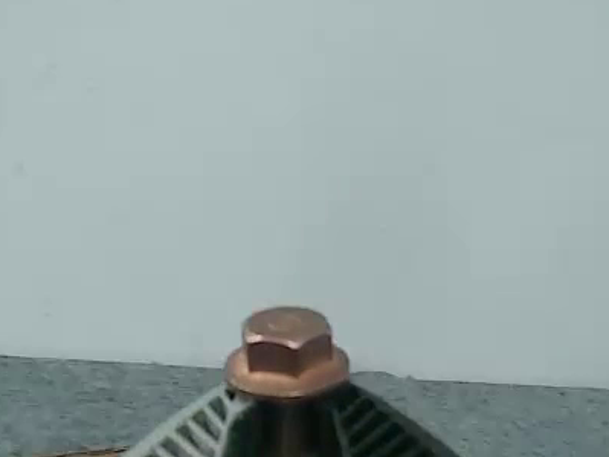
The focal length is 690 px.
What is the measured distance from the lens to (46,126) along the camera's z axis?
0.528 meters

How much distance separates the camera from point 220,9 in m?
0.532

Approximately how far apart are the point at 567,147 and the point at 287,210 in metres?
0.275

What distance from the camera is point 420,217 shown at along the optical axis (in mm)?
632

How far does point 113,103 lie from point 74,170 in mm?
60

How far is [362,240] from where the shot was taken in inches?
24.62

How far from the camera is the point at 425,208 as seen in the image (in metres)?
0.631

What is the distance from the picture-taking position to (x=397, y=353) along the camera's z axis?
682 millimetres

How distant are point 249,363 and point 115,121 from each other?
1.476ft

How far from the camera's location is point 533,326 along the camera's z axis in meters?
0.719

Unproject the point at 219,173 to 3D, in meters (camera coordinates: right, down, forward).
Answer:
(-0.069, -0.044, 0.572)

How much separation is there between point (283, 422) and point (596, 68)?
601 millimetres

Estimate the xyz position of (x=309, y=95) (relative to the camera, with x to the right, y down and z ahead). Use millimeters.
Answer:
(4, -107, 568)

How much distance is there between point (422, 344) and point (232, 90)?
31.4 cm

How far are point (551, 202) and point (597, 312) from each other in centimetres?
16.0

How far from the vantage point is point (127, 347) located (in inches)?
23.75

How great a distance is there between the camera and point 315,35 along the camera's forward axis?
55.5 centimetres

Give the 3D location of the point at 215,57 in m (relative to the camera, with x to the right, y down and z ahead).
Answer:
(-0.066, -0.129, 0.540)
